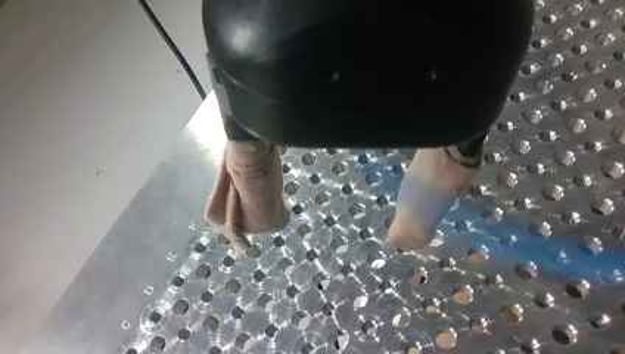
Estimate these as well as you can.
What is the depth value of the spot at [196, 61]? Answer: about 138.2cm
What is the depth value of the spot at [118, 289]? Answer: about 24.0cm
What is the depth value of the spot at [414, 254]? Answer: about 20.7cm
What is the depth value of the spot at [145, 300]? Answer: about 23.3cm
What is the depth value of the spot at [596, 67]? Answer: about 23.3cm
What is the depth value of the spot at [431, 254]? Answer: about 20.5cm
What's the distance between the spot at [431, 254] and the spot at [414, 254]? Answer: about 0.7cm
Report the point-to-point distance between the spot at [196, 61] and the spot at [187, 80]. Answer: about 6.5cm
